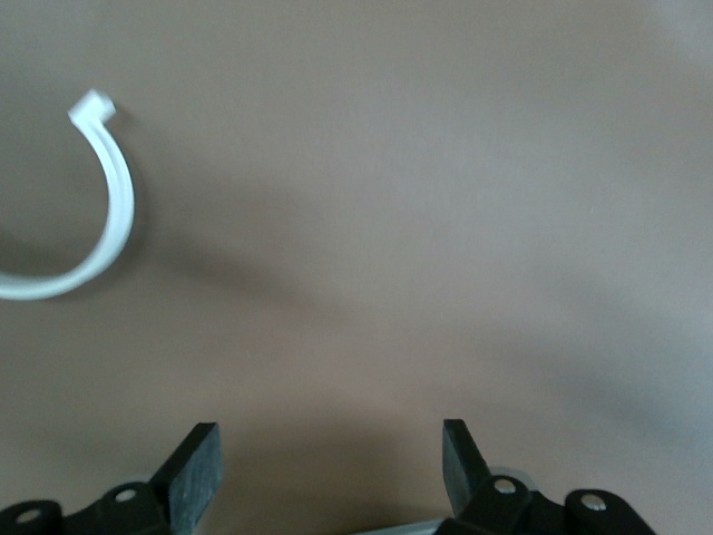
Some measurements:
Operator: Give the straight-line distance between the white C-shaped strip and the tool tip. Reply in plain English.
Robot: Around 30.0 cm, I'd say.
